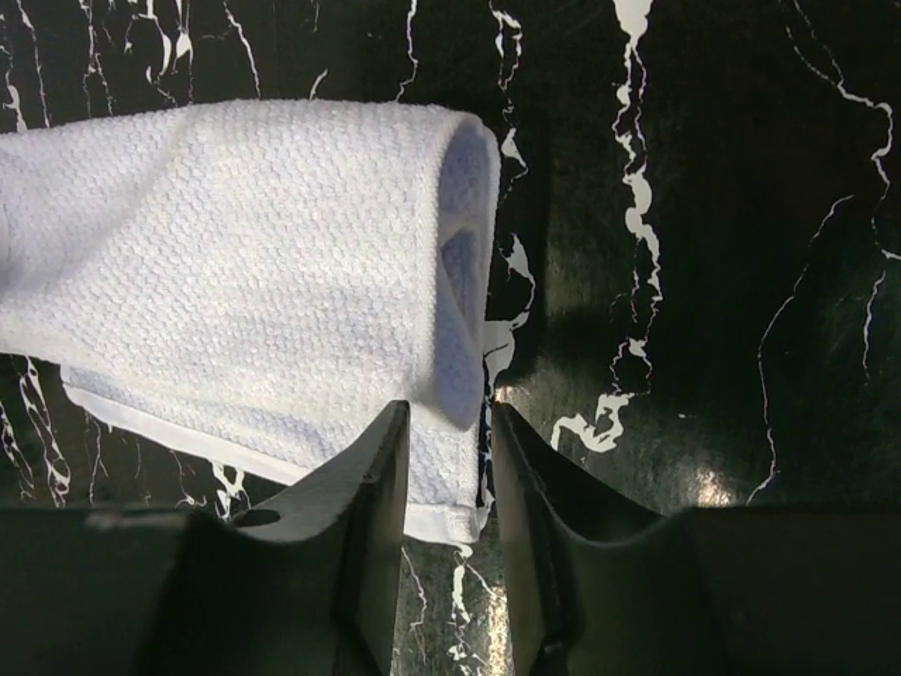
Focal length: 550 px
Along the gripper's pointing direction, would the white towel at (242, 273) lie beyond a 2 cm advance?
Yes
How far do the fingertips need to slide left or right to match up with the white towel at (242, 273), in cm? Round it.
left 7
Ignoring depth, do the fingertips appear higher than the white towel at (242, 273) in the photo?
No
